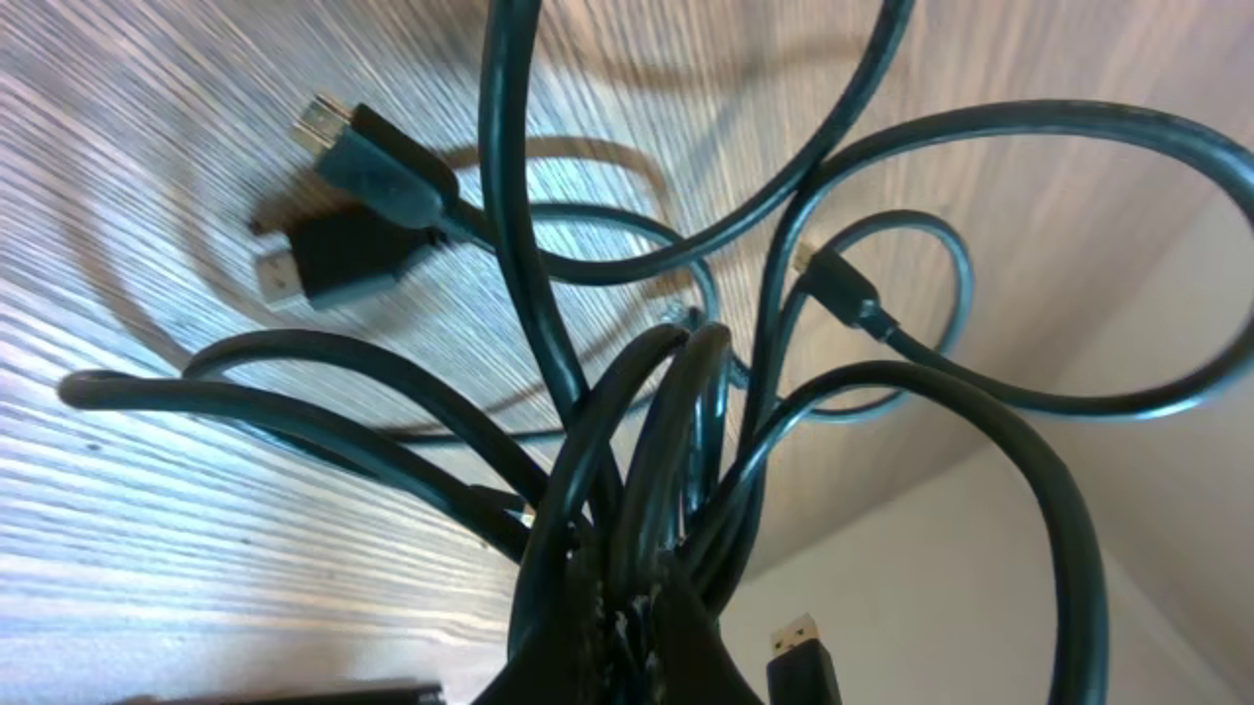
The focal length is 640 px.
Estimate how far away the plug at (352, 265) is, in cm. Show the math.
Physical size ≈ 2.1 cm
Edges: (335, 211), (362, 295)
Apparent size = √((362 − 335)² + (295 − 211)²) = 88 px
Depth = focal length × physical size / apparent size = 640 × 2.1 / 88 = 15.3 cm
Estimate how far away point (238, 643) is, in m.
0.325
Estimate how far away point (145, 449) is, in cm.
18.9
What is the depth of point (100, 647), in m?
0.269
